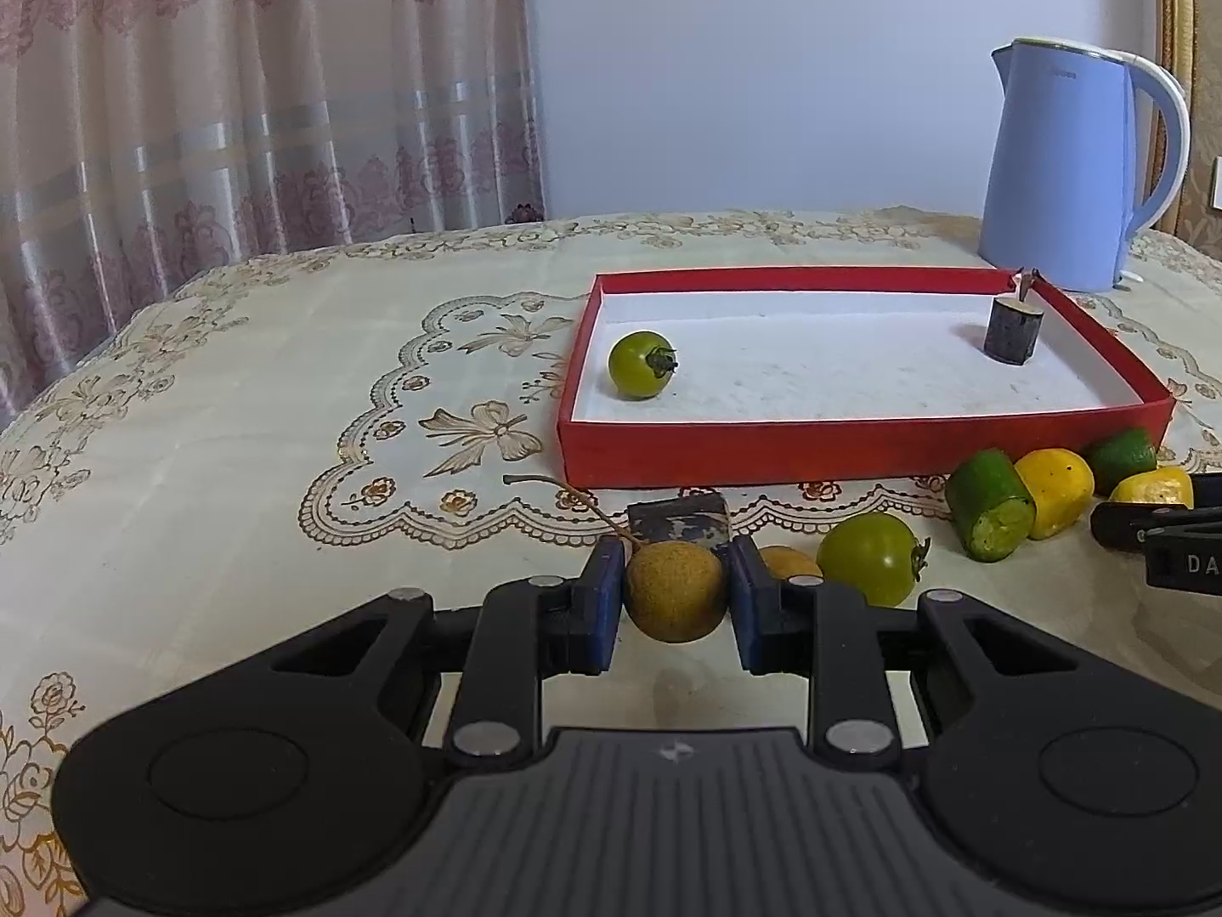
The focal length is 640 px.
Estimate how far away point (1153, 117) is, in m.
0.738
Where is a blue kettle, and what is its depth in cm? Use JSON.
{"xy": [1064, 211], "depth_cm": 47.7}
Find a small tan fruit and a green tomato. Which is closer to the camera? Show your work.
Small tan fruit: pixel (672, 583), depth ≈ 12.6 cm
Green tomato: pixel (644, 365), depth ≈ 31.7 cm
Comparison: 12.6 < 31.7
Closer to the camera: small tan fruit
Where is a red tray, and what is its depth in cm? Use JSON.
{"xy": [809, 372], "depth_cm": 35.5}
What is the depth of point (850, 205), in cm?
120.9
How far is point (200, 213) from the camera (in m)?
0.690
